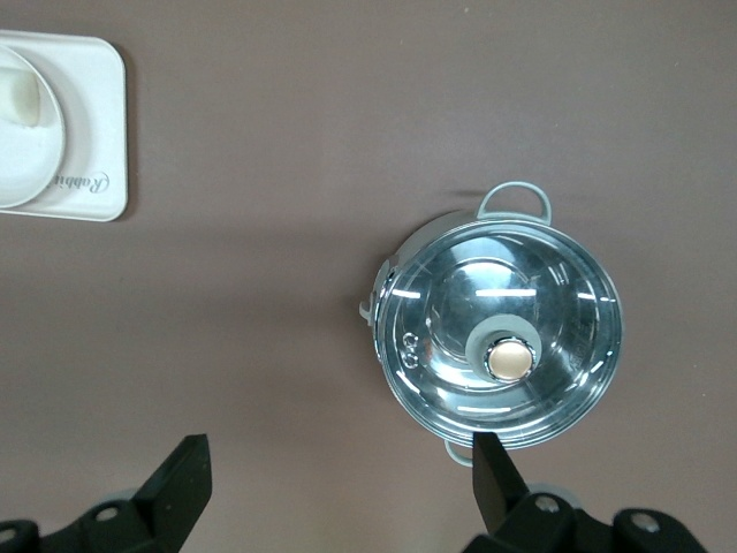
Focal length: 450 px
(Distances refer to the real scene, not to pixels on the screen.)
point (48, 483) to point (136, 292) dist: 34.2cm
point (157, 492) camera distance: 11.4cm
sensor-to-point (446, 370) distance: 53.3cm
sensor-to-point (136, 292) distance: 59.9cm
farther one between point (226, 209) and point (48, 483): point (48, 483)
